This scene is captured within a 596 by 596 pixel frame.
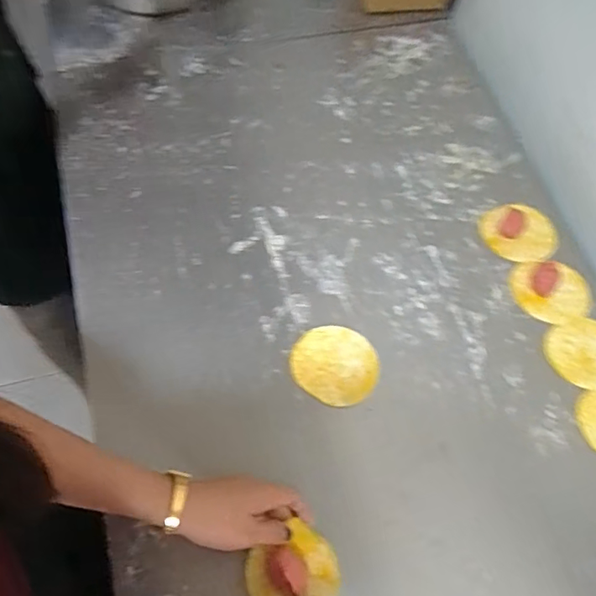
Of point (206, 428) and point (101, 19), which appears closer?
point (206, 428)

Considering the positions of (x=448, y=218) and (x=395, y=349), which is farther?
(x=448, y=218)

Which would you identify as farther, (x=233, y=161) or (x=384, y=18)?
(x=384, y=18)

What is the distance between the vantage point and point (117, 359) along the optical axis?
537mm

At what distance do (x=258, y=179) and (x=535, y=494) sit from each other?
0.466 metres

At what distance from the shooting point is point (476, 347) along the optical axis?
1.901 feet

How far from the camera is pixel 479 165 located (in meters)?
0.687

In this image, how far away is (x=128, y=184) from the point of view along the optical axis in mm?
637

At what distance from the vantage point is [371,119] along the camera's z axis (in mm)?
708

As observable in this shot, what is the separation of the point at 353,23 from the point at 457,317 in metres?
0.480

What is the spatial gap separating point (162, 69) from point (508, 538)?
2.268ft

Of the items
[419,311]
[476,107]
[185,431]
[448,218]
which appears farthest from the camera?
[476,107]

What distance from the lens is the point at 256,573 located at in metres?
0.450

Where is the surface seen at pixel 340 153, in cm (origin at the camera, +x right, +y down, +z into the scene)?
(5.4, -18.7, 68.0)

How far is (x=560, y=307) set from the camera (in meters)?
0.608

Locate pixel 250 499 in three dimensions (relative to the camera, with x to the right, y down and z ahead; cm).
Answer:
(-3.9, 16.6, 42.2)

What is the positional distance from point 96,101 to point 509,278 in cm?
56.3

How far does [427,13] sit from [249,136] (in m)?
0.346

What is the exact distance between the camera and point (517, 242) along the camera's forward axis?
0.643m

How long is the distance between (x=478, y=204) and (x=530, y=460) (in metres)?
0.311

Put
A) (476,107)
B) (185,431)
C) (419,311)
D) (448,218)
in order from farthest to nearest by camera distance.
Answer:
(476,107) → (448,218) → (419,311) → (185,431)

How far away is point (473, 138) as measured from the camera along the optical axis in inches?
27.77

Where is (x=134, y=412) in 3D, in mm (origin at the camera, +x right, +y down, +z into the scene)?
(-166, 117, 519)
